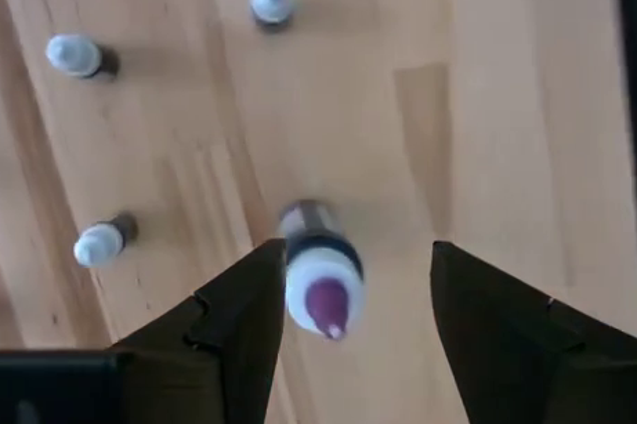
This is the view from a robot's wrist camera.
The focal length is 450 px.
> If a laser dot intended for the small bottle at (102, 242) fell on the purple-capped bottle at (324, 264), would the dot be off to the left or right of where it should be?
right
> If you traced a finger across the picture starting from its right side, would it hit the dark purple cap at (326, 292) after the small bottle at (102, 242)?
no
